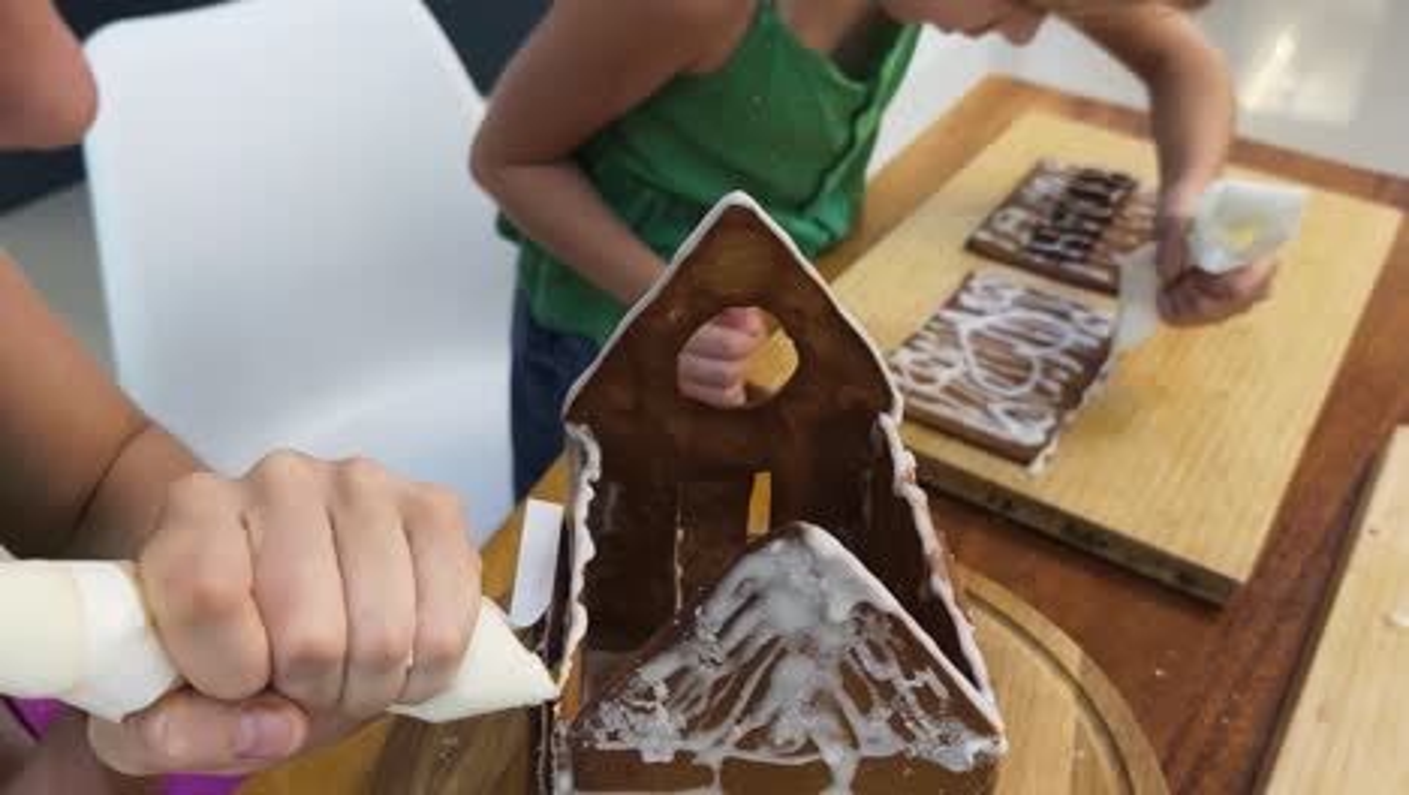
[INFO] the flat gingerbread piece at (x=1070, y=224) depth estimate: 4.4 feet
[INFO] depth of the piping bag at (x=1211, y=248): 3.9 feet
